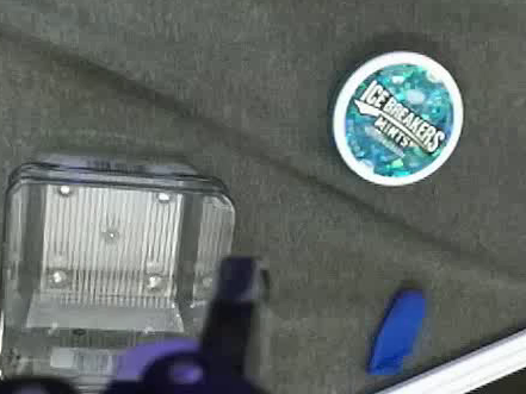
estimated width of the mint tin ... 77 millimeters.
